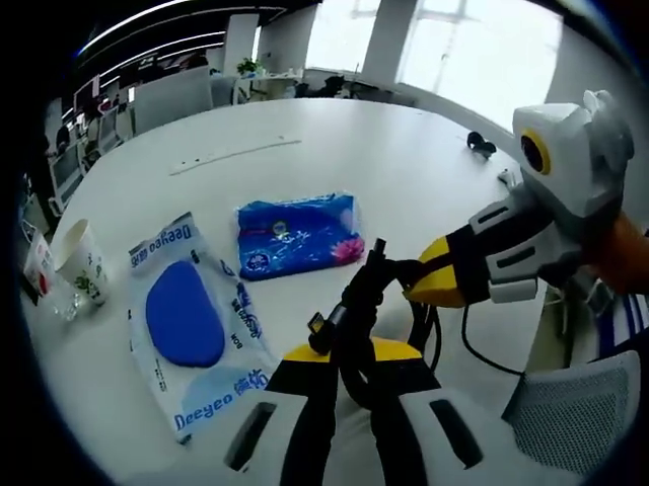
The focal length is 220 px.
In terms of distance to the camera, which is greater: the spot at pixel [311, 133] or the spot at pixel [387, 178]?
The spot at pixel [311, 133] is further.
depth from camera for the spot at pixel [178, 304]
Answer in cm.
I'd say 14.5 cm.
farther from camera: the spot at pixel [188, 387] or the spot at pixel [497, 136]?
That's the spot at pixel [497, 136].
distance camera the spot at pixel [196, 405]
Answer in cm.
About 9.5 cm.
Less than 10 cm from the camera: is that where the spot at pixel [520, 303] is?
no
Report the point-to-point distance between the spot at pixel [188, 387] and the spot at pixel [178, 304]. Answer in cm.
About 7.5 cm, straight-line.
